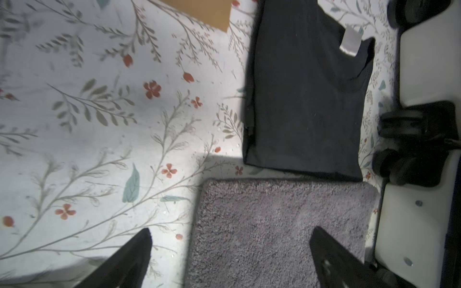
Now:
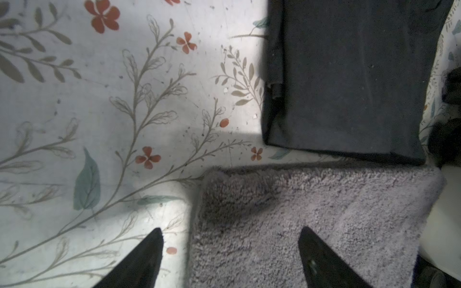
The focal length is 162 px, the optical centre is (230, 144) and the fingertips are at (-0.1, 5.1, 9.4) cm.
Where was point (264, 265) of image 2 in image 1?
[243, 249]
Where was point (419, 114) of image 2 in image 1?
[356, 145]
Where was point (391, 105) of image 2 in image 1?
[331, 140]
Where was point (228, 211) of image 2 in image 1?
[219, 203]
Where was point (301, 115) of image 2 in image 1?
[266, 145]
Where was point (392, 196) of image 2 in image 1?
[334, 202]
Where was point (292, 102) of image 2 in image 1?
[260, 138]
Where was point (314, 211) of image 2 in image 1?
[277, 210]
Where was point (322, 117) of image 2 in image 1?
[280, 147]
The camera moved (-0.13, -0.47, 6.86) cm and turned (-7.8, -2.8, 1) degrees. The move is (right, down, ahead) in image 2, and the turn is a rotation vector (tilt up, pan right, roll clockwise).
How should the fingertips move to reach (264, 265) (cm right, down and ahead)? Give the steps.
In image 1: (243, 249)
Lens distortion: small
Without the rotation = (243, 249) rotated by (7.8, 2.8, -1) degrees = (251, 220)
Disparity in y = 220 - 265 = -45 px
Pixels from centre = 220 - 144 = 76 px
Depth = (focal length * move down - pixels from centre * move ahead) / disparity = (162 * (-0.47) - 76 * 6.86) / (-45) = (-76.14 - 521.36) / (-45) = -597.5 / (-45) = 13.3 cm
Right of the camera ~ 2.8 cm
Down from the camera ~ 9.3 cm
Offset = (right, down, depth) - fingertips = (2.8, 9.3, 13.3) - (-0.1, 5.1, 9.4) = (2.9, 4.2, 3.9) cm
Between the fingers? no
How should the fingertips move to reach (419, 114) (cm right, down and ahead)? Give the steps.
In image 1: (356, 145)
Lens distortion: small
Without the rotation = (356, 145) rotated by (7.8, 2.8, -1) degrees = (370, 120)
Disparity in x = 370 - 419 = -49 px
Pixels from centre = 370 - 230 = 140 px
Depth = (focal length * move right - pixels from centre * move ahead) / disparity = (162 * (-0.13) - 140 * 6.86) / (-49) = (-21.06 - 960.4) / (-49) = -981.46 / (-49) = 20.0 cm
Right of the camera ~ 23.5 cm
Down from the camera ~ -3.5 cm
Offset = (right, down, depth) - fingertips = (23.5, -3.5, 20.0) - (-0.1, 5.1, 9.4) = (23.6, -8.6, 10.6) cm
Between the fingers? no
